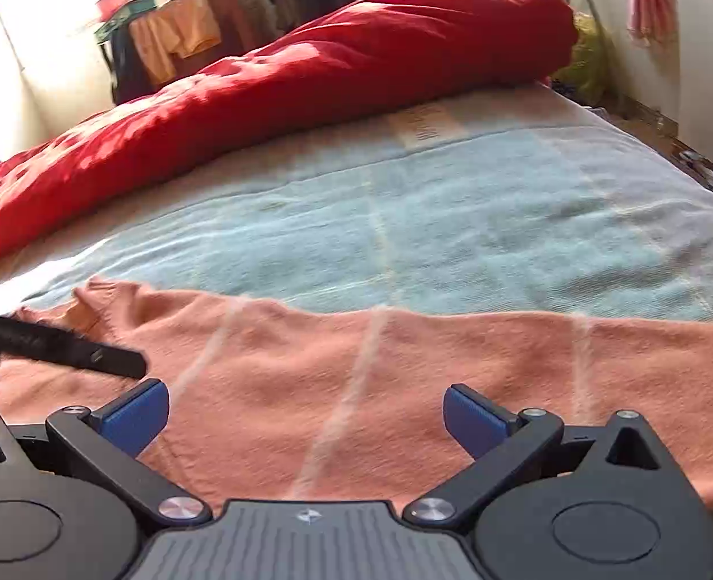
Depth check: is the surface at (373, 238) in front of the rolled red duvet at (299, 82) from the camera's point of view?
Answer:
yes
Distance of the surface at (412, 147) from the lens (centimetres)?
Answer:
44.5 centimetres
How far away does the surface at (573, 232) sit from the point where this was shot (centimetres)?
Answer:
27.6 centimetres
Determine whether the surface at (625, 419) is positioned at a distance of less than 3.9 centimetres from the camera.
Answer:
no
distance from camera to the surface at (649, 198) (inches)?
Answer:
11.2 inches
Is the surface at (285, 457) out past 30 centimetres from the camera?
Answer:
no
